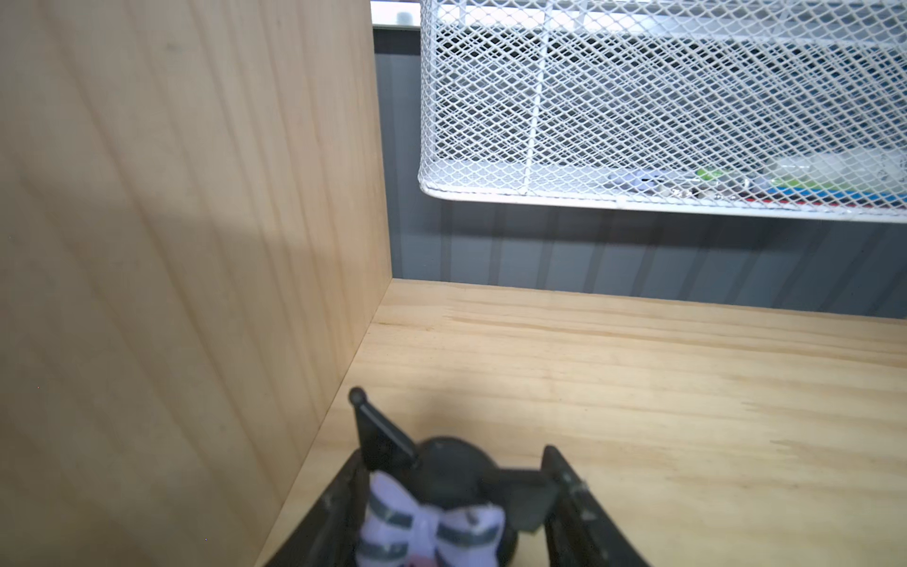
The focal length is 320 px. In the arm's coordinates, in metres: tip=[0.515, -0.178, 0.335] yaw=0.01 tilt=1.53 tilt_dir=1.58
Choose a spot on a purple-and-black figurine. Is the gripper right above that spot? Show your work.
Purple-and-black figurine: pixel (431, 520)
Spot straight below the gripper: (451, 468)
Error right in the image: about -0.005 m
Error up in the image: about -0.023 m
Image right, in the arm's axes = (cos(yaw), sin(yaw)) = (cos(0.01), sin(0.01)) = (1.000, 0.010)
Image up, in the arm's axes = (-sin(yaw), cos(yaw)) = (-0.010, 1.000)
Move = error right * image right + error up * image up = -0.005 * (1.000, 0.010) + (-0.023) * (-0.010, 1.000) = (-0.005, -0.023) m
Goal = tip + move = (0.515, -0.178) + (-0.005, -0.023) = (0.510, -0.201) m
Length of the move = sqrt((-0.005)^2 + (-0.023)^2) = 0.024 m
Lined up (within 0.02 m)? 0.024 >= 0.02, so no
